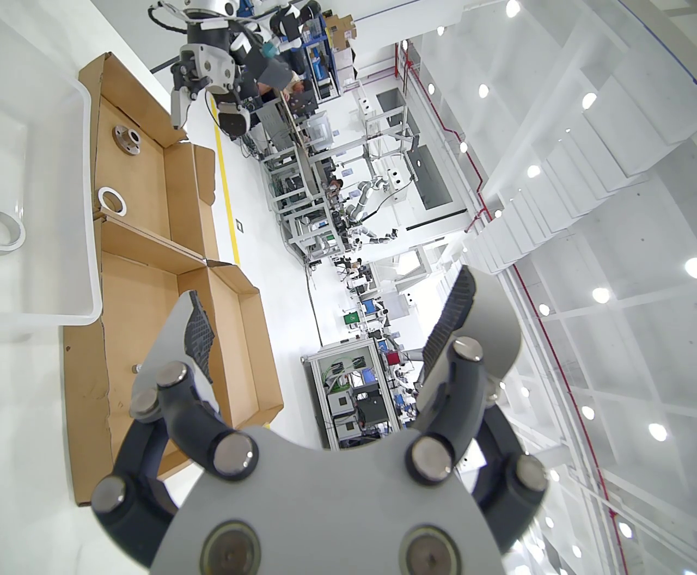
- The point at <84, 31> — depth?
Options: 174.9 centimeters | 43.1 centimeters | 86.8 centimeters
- 43.1 centimeters
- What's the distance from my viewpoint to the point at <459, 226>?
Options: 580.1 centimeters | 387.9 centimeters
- 580.1 centimeters
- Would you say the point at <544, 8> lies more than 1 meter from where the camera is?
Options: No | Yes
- Yes
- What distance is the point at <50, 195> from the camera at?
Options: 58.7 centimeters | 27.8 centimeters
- 27.8 centimeters
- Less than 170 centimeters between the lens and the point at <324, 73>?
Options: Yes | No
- No
